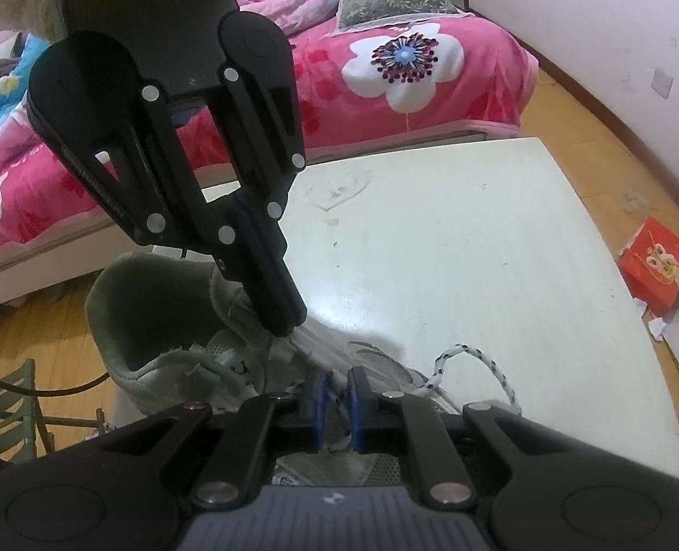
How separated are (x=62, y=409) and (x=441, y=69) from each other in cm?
137.1

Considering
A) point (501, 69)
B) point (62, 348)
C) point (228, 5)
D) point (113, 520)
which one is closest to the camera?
point (113, 520)

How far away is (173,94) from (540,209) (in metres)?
0.292

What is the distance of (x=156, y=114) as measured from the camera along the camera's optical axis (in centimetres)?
15.1

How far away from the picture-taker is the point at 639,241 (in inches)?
33.25

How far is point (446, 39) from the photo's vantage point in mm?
679

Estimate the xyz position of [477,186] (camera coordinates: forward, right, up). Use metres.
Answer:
(0.335, 0.124, 0.080)

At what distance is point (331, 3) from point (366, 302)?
1.009 m

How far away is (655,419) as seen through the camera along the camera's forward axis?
0.186 meters

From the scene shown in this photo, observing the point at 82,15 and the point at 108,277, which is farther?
the point at 108,277

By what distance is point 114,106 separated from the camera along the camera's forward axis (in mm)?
138

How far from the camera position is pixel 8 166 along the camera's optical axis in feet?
2.840

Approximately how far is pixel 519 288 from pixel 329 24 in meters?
0.921

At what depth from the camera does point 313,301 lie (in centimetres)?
30.1

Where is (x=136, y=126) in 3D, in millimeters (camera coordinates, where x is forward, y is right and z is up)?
(149, -89, 66)

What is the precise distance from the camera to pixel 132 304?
0.208 meters

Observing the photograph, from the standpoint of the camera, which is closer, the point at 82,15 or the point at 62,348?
the point at 82,15

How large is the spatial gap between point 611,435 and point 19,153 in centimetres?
145.0

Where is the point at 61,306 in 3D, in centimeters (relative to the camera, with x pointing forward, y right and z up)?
(119.7, -102.7, -10.8)

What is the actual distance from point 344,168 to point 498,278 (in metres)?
0.188

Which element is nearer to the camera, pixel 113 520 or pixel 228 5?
pixel 113 520

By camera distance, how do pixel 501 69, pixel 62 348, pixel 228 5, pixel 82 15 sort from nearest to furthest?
1. pixel 82 15
2. pixel 228 5
3. pixel 501 69
4. pixel 62 348

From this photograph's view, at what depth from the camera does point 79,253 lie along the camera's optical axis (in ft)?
3.352
